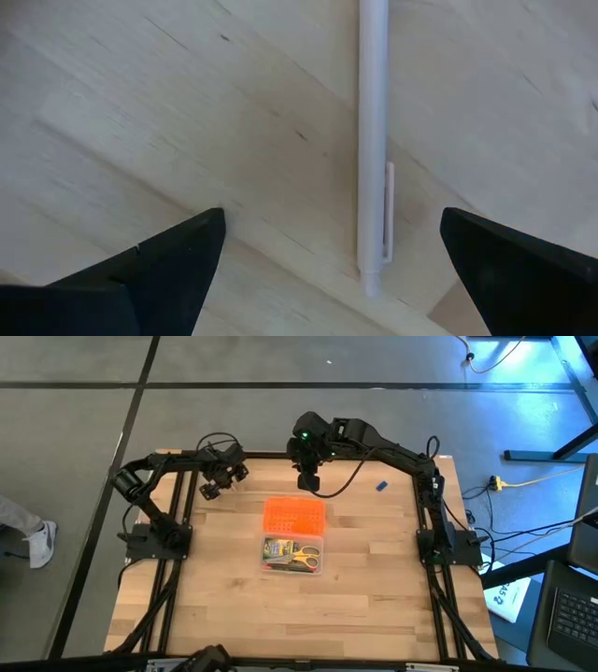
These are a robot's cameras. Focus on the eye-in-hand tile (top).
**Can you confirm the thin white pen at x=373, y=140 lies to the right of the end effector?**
yes

